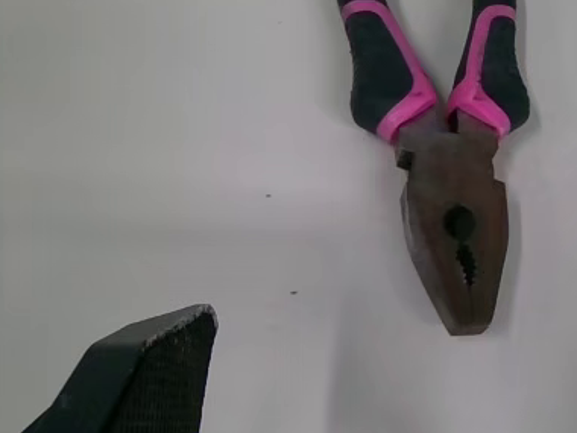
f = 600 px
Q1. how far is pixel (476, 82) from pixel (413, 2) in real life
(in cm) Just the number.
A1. 5

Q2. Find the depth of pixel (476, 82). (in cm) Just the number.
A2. 16

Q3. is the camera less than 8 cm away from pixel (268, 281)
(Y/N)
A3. N.

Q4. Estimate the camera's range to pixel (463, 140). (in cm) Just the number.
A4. 16

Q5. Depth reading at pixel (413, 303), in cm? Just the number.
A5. 16

